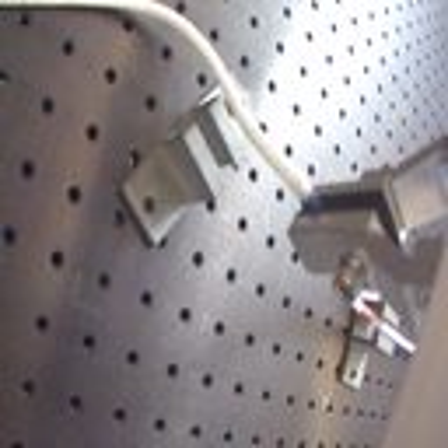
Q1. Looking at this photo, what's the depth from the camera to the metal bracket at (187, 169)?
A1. Its depth is about 17.7 cm.

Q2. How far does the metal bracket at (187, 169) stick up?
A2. Its top is 2.8 cm up.

